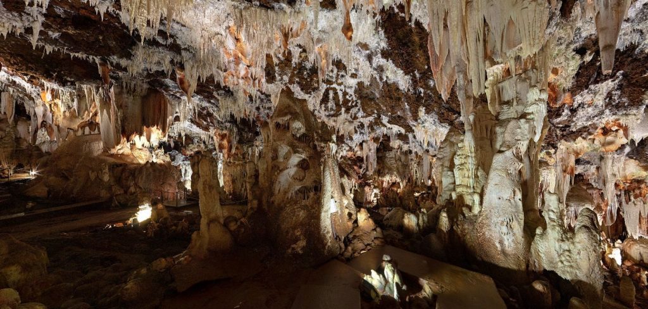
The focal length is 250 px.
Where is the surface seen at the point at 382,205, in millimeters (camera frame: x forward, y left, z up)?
(14578, -3353, -2918)

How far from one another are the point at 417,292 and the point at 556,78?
7.48m

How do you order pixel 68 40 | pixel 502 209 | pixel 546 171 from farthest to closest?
1. pixel 546 171
2. pixel 68 40
3. pixel 502 209

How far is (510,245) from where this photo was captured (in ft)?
15.2

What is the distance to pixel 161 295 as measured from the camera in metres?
4.44

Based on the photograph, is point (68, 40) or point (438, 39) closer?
point (438, 39)

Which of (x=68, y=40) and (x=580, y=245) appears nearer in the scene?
(x=580, y=245)

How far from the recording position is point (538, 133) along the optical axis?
5078 mm

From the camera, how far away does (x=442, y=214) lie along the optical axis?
18.7 feet

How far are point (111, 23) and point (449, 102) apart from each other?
1104 cm

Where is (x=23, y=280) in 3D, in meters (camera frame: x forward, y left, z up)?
(4.05, 4.78, -2.00)

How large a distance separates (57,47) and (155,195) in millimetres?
7862

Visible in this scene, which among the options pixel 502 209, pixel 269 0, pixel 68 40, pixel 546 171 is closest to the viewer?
pixel 502 209

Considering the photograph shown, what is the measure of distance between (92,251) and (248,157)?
11.3m

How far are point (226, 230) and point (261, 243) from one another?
86 centimetres

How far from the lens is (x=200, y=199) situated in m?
5.53

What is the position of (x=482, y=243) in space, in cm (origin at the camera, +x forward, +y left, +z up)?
(493, -307, -172)

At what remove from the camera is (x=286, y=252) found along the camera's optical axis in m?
5.42

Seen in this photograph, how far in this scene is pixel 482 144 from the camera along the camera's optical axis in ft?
19.3

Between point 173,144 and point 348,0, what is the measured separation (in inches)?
676

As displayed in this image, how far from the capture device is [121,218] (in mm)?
9156

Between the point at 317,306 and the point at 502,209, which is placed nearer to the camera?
the point at 317,306

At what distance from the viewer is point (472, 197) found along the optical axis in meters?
5.75
